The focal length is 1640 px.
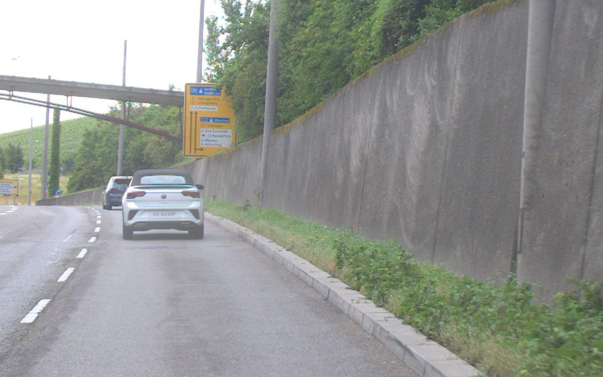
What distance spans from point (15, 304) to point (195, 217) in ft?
51.9

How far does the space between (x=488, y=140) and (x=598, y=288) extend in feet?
21.4

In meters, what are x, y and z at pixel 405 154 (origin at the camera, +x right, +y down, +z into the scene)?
(1.64, -0.53, 25.74)

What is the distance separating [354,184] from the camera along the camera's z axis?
32.1 meters

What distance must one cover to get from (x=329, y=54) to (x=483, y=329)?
99.5 ft

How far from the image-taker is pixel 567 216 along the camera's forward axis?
14.8m

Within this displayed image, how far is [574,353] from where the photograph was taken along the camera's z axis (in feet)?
36.5

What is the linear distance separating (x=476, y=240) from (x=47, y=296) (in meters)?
5.20

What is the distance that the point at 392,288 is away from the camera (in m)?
16.6

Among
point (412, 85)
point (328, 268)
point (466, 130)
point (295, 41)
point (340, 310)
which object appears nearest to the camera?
point (340, 310)

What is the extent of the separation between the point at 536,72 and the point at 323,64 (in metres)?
27.9

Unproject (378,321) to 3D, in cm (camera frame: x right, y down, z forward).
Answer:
(73, 127, 1574)

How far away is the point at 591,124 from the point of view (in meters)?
14.3

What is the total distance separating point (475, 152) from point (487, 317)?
692 cm

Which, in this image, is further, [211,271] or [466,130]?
[211,271]

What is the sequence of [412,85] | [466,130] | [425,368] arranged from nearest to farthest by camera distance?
1. [425,368]
2. [466,130]
3. [412,85]

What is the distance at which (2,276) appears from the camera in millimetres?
23608

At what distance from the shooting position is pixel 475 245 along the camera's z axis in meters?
19.0

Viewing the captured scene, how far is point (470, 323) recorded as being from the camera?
13.3 meters

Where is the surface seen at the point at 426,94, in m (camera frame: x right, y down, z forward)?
(1.87, -1.38, 24.38)

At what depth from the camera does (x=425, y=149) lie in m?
23.9

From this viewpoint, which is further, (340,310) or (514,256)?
(340,310)

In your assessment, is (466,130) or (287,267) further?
(287,267)
